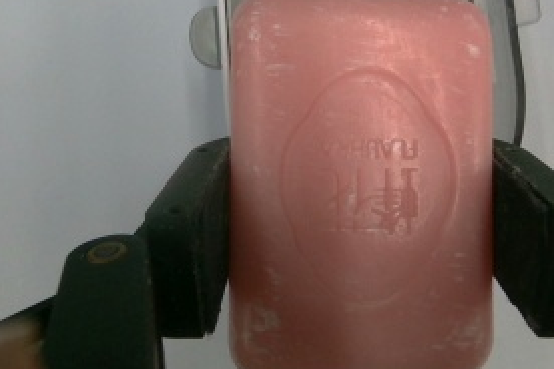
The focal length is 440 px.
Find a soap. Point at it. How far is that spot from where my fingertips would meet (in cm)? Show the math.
Where the fingertips would meet: pixel (355, 175), depth: about 11.2 cm
Soap: pixel (360, 67), depth: about 8.3 cm
Forward = object depth - fingertip depth = 8.3 - 11.2 = -2.9 cm
Right of the fingertips: about -0.1 cm
Down from the fingertips: about -2.2 cm
Total distance = sqrt(forward^2 + right^2 + down^2) = sqrt((-2.9)^2 + (-0.1)^2 + (-2.2)^2) = 3.6 cm
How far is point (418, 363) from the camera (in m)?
0.084
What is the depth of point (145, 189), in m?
0.174
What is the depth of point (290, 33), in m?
0.083
